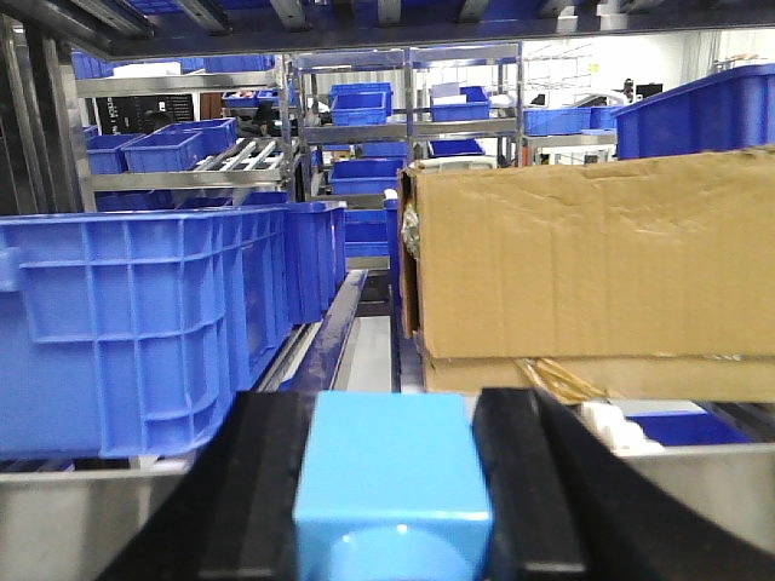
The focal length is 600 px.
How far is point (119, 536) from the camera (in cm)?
34.1
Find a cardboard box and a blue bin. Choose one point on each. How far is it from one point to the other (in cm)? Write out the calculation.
Cardboard box: pixel (581, 268), depth ≈ 46.3 cm
Blue bin: pixel (135, 328), depth ≈ 37.2 cm
Gap in the image plane ≈ 30.7 cm
Depth gap = 46.3 - 37.2 = 9.1 cm
Distance = √(gap in the image plane² + depth gap²) = √(30.7² + 9.1²) = 32.0 cm
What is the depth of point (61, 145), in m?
0.977
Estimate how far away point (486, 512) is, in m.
0.083
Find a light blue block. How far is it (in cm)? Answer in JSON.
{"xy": [390, 465], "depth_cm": 9.2}
